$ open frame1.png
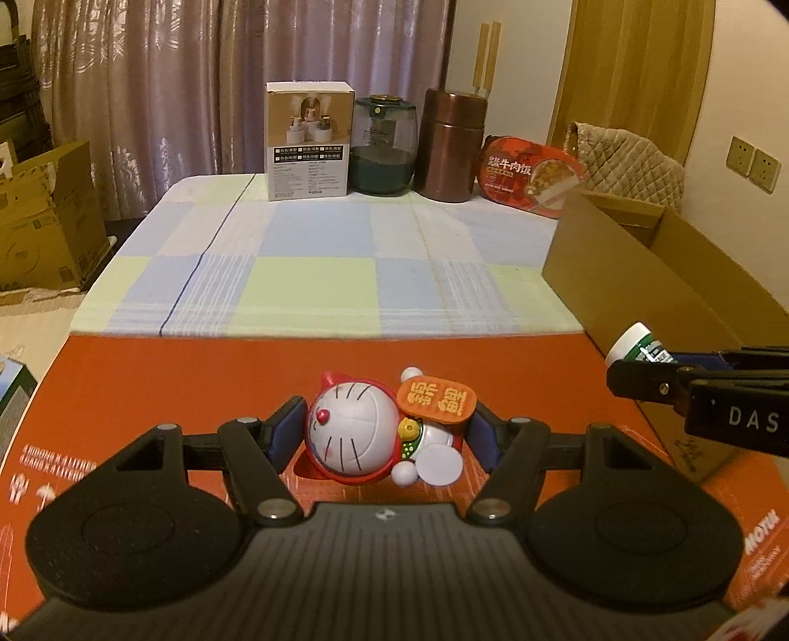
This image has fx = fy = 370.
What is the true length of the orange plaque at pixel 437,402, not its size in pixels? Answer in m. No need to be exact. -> 0.03 meters
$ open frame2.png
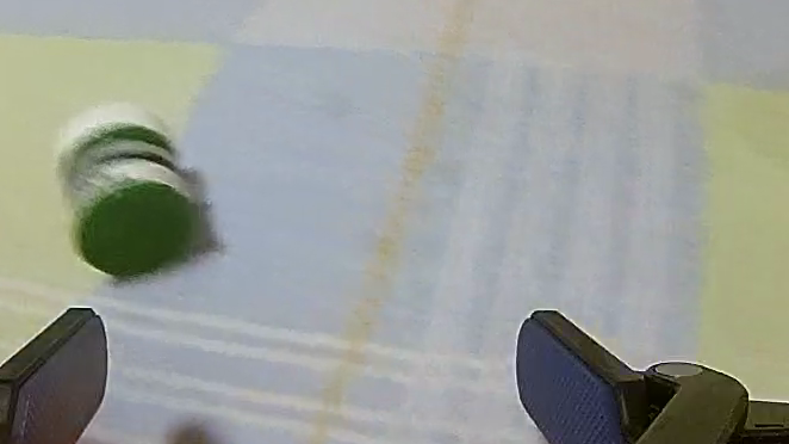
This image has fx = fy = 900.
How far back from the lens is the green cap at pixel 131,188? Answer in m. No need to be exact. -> 0.21 meters
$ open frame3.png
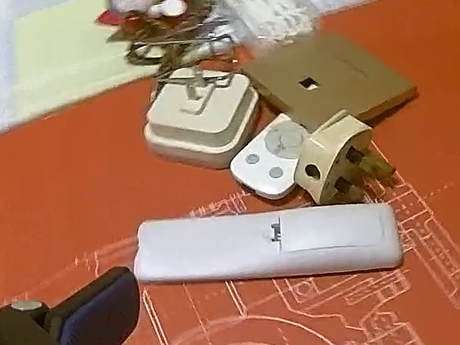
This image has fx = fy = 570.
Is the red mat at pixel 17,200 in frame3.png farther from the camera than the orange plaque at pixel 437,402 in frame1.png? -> yep
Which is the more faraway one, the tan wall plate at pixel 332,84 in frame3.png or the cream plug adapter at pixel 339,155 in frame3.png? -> the tan wall plate
